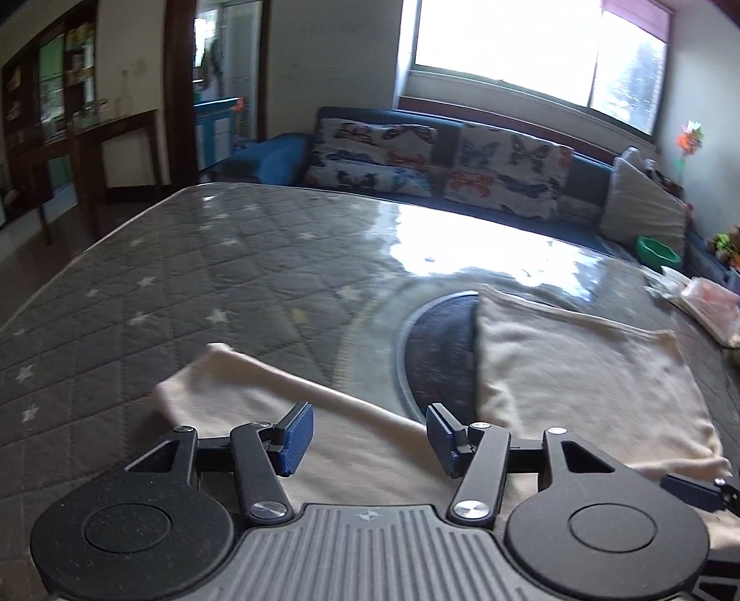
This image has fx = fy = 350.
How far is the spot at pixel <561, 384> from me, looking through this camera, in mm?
around 268 mm
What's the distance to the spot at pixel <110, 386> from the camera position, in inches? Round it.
around 9 in
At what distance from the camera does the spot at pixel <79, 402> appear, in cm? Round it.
around 20 cm
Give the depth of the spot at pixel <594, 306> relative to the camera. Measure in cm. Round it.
around 38 cm
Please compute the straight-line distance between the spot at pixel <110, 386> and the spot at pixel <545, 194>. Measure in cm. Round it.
around 186 cm
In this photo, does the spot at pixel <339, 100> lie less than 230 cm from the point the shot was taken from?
yes
